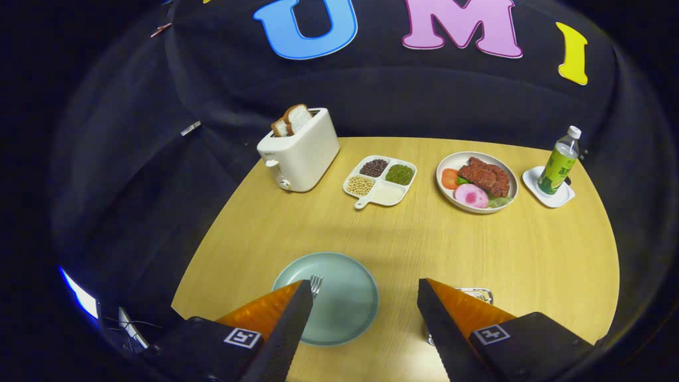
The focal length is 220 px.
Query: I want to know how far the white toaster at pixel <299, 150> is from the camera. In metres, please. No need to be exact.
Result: Close to 0.50 m.
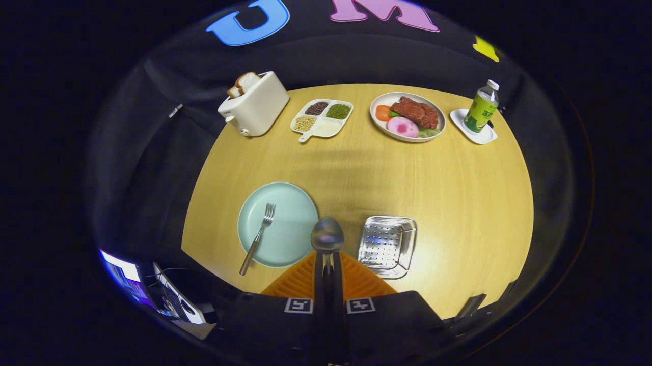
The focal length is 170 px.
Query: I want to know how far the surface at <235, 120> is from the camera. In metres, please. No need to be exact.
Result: Close to 0.39 m.
